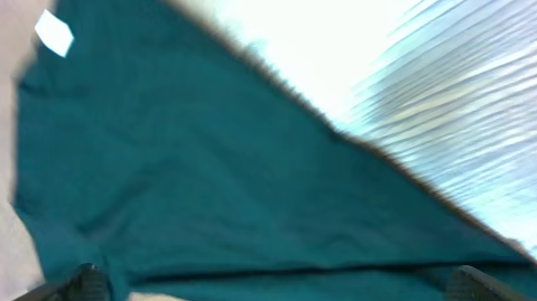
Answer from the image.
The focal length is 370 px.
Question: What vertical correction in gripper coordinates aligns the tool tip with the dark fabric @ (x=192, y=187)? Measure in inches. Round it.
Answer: down: 5 inches

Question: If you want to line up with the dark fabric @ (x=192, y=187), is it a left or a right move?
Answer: left

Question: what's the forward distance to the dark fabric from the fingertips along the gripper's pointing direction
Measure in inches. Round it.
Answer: around 11 inches

